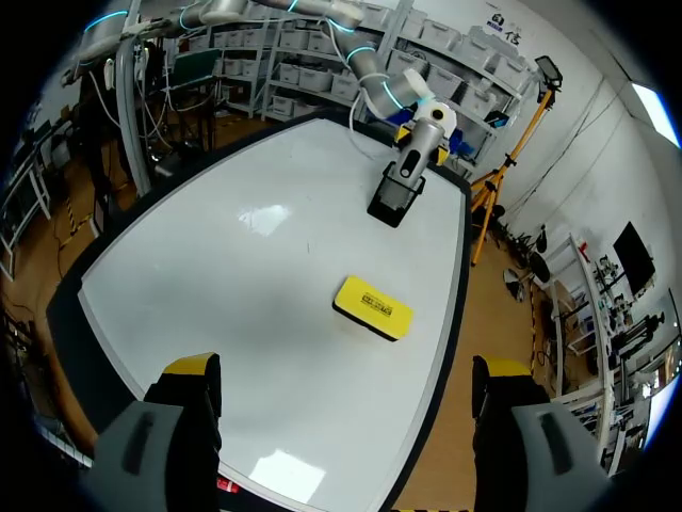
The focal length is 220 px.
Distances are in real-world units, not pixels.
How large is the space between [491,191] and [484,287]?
791 mm

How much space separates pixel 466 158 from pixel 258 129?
7.148 feet

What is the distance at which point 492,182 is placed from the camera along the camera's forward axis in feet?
5.12

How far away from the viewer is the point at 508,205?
2010 millimetres

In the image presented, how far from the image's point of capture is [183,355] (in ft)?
0.69

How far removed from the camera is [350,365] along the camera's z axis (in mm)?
269

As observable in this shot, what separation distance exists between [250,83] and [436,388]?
10.338ft

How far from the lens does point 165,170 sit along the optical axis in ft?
2.98

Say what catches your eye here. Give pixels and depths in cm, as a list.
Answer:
- holder [391,196]: 40.0 cm
- eraser [373,307]: 30.1 cm

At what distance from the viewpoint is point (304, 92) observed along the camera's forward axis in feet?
6.20

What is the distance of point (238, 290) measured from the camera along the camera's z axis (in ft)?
0.93

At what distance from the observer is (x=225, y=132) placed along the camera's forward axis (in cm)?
190.6

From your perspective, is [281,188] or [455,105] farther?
[455,105]

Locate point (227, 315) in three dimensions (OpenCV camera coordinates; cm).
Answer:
(-15.7, 7.1, 26.0)

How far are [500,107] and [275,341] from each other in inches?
96.32

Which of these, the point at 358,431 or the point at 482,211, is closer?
the point at 358,431

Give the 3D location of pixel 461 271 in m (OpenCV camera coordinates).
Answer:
(0.245, 0.021, 0.434)

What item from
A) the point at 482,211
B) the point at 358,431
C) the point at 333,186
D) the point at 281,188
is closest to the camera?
the point at 358,431
